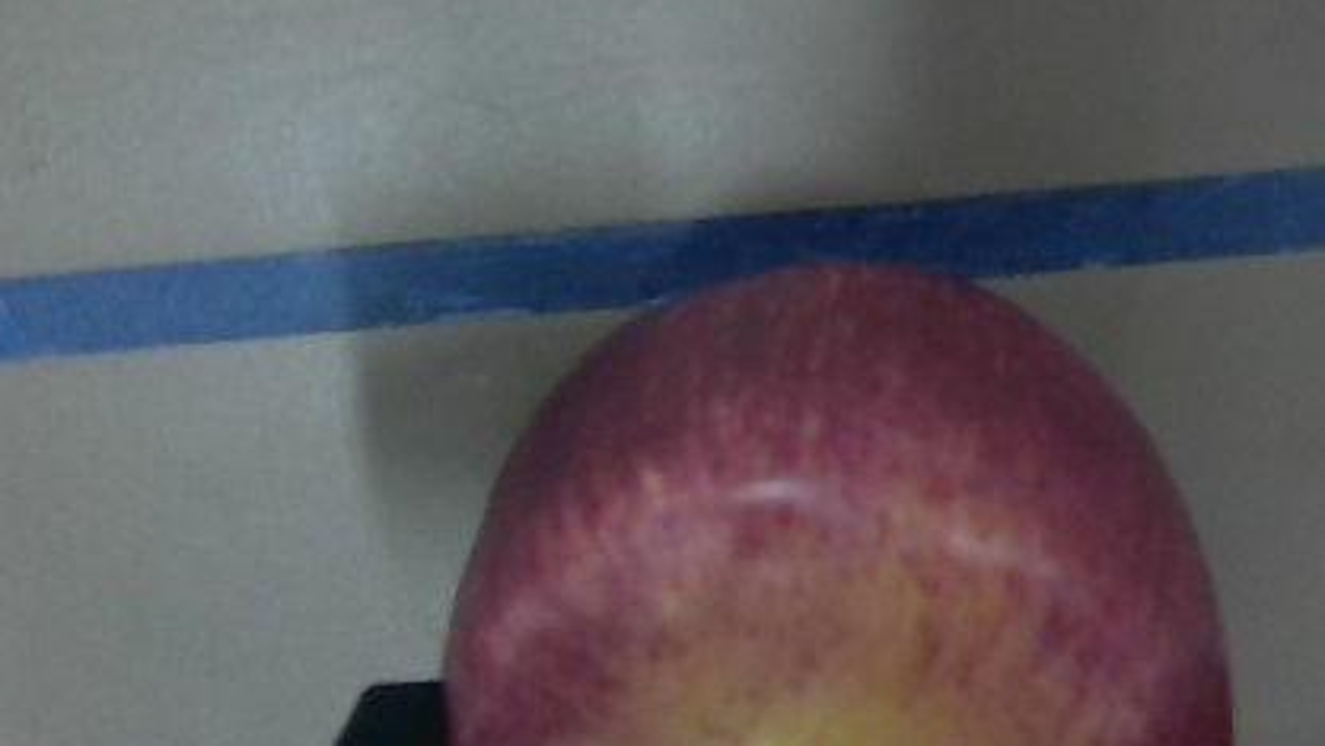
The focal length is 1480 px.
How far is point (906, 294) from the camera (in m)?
0.147
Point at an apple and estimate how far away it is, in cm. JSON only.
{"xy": [839, 648], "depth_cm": 11.6}
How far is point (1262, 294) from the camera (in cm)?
17.0
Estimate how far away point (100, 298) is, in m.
0.168
